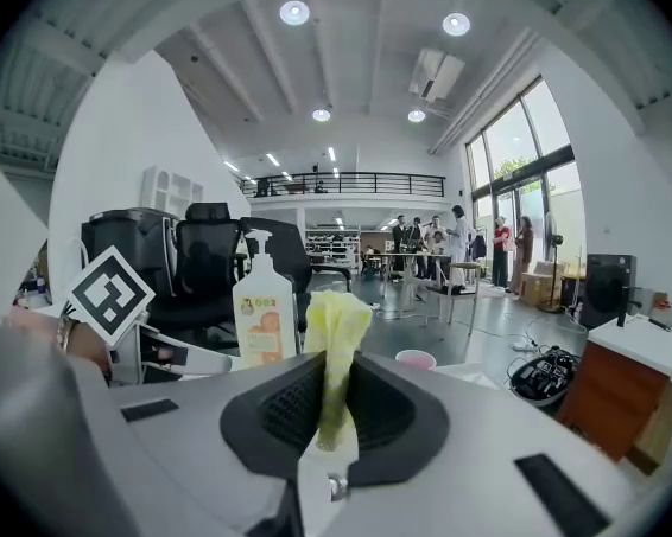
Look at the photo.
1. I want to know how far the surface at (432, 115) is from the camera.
413.0 cm
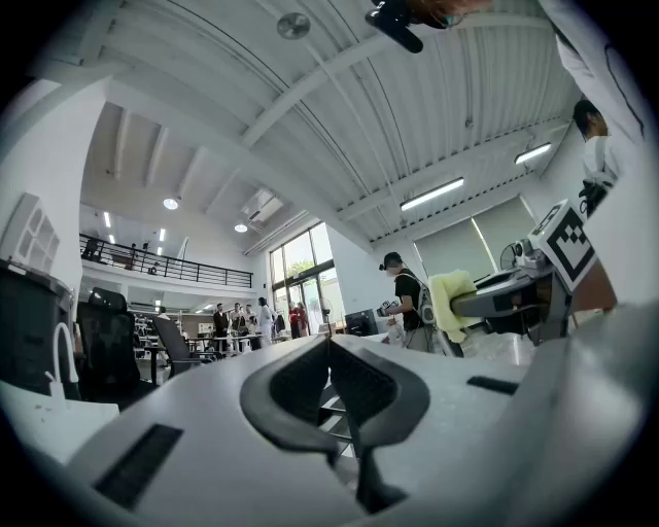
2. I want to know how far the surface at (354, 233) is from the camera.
326.7 cm
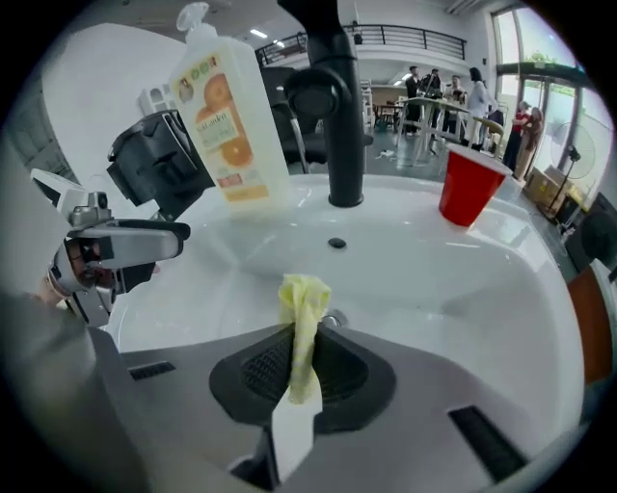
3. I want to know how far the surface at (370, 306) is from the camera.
18.9 cm
